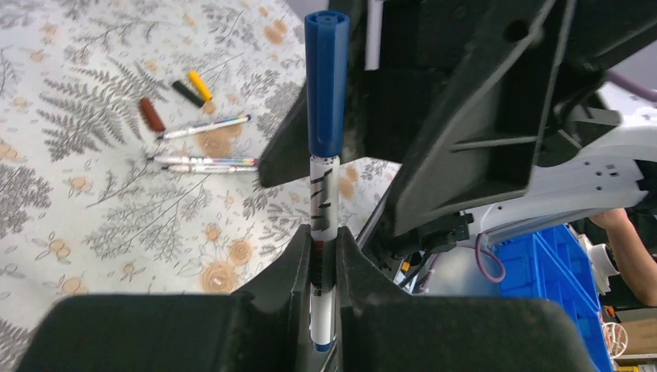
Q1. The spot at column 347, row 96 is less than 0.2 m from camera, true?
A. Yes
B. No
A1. A.

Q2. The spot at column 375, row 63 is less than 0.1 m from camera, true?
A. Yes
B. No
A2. B.

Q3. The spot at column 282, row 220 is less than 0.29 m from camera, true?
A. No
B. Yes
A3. A.

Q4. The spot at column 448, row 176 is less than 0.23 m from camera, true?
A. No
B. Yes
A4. B.

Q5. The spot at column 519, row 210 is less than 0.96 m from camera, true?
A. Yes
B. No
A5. A.

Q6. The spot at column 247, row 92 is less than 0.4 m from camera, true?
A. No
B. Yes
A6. A.

